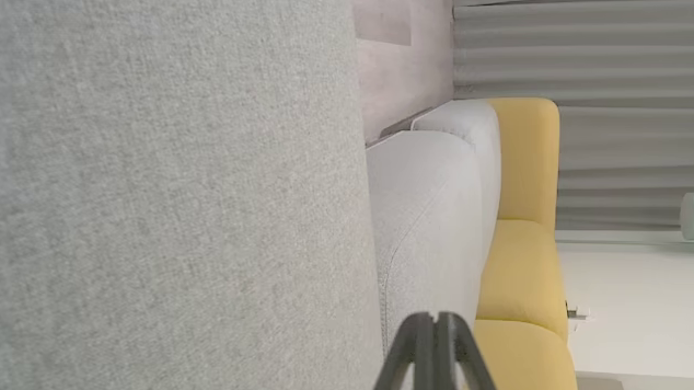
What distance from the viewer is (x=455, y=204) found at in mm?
1072

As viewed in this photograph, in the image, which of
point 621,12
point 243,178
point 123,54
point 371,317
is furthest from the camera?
point 621,12

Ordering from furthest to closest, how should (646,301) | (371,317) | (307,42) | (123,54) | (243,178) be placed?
(646,301) → (371,317) → (307,42) → (243,178) → (123,54)

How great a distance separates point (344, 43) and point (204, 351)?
9.71 inches

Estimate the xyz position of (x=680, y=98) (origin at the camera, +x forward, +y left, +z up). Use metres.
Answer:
(3.198, -2.081, 0.631)

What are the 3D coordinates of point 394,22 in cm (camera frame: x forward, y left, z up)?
(205.7, -18.1, 61.7)

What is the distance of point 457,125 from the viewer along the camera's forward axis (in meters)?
1.831

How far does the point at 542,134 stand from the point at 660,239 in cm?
128.1

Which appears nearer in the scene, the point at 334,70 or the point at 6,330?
the point at 6,330

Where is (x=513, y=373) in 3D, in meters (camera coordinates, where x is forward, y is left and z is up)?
(1.359, -0.452, -0.481)

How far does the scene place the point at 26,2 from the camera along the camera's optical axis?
0.149 m

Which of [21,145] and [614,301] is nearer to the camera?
[21,145]

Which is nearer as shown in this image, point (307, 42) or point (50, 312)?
point (50, 312)

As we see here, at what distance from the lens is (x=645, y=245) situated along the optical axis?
10.236 ft

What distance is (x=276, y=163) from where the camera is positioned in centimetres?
26.4

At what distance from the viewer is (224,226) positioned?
0.217 meters

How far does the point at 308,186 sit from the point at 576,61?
348.8 centimetres

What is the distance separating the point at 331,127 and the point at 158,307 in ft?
0.615

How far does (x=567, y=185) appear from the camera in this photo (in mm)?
3522

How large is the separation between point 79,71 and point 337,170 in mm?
199

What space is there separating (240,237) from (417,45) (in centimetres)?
233.8

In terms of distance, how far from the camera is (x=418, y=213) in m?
0.823

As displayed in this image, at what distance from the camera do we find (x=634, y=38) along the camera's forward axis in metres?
3.219
